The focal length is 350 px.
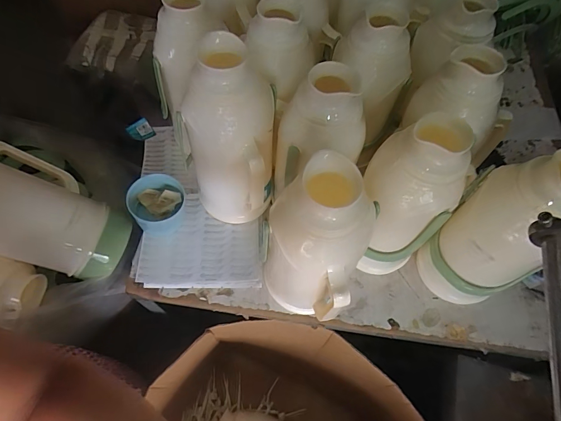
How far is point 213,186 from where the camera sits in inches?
27.00

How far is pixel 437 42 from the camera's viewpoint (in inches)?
26.37

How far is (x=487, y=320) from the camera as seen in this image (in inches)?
26.67

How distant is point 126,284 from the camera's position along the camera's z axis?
2.326 ft

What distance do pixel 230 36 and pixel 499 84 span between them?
0.405m

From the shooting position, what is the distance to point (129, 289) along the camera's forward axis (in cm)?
70.7

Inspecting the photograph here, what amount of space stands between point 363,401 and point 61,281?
95.6 cm

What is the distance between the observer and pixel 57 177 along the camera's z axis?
0.706 m

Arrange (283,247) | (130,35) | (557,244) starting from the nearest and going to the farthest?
(557,244) < (283,247) < (130,35)

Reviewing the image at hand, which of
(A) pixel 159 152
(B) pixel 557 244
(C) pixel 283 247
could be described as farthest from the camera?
(A) pixel 159 152

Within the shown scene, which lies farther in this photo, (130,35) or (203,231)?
(130,35)

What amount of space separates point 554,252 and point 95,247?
27.63 inches

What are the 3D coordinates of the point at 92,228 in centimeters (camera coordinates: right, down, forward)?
(-35.8, 3.5, 67.2)

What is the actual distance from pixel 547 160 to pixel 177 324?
872mm

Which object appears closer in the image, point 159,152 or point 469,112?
point 469,112

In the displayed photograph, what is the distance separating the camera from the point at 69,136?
98.2cm

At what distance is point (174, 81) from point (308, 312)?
50.7 centimetres

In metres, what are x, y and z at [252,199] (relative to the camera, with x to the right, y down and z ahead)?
(-0.053, -0.022, 0.667)

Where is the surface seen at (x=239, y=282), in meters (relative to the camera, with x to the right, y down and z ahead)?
(-0.081, 0.142, 0.694)

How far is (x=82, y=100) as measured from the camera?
60.30 inches

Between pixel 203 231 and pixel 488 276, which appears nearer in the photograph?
pixel 488 276

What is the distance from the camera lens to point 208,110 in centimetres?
51.6

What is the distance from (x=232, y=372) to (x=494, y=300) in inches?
34.17
